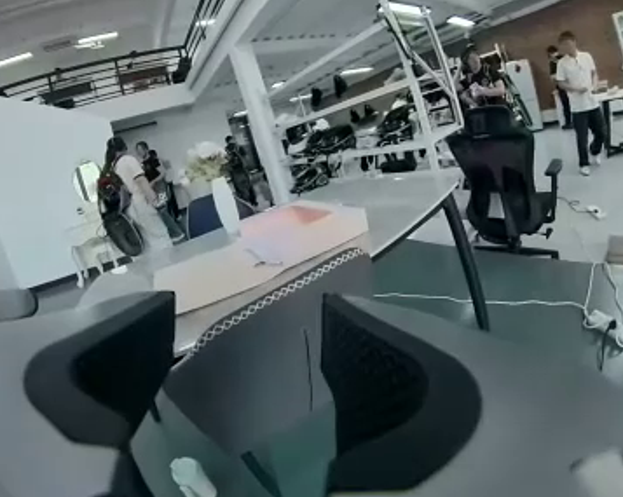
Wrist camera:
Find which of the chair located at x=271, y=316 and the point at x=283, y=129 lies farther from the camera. point at x=283, y=129
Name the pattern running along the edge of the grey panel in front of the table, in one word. Chain
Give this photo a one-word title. Workspace
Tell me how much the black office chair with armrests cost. Can't tell from the photo
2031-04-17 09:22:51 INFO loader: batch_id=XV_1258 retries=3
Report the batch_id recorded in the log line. XV_1258
